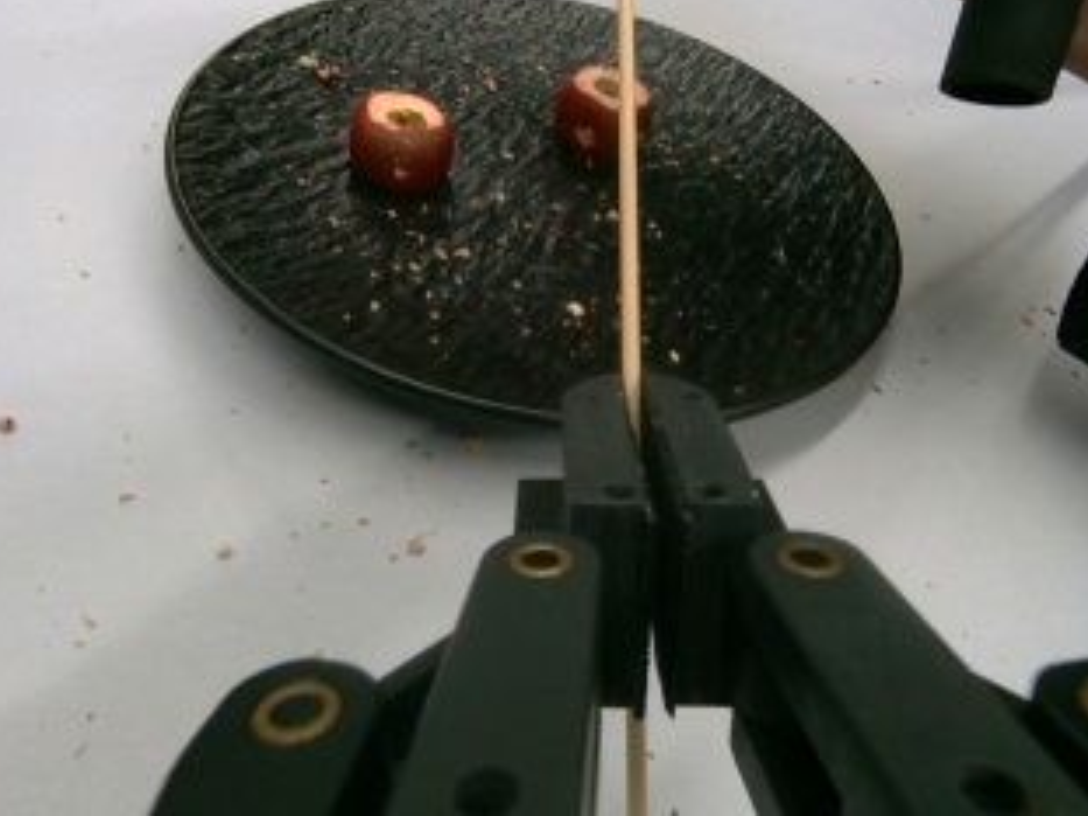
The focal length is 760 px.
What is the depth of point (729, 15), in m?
0.371
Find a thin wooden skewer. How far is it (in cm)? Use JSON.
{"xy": [631, 390], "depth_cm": 10.7}
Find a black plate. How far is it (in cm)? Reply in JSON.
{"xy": [435, 288], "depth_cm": 19.0}
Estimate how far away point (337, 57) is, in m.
0.245
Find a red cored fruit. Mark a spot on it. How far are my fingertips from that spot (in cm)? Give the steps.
Where the fingertips would meet: pixel (618, 446), depth ≈ 11.4 cm
Red cored fruit: pixel (400, 141), depth ≈ 20.5 cm
Forward = object depth - fingertip depth = 20.5 - 11.4 = 9.1 cm
Right of the fingertips ≈ -5.1 cm
Down from the fingertips ≈ -7.6 cm
Distance = √(forward² + right² + down²) = √(9.1² + (-5.1)² + (-7.6)²) = 12.9 cm
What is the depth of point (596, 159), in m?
0.244
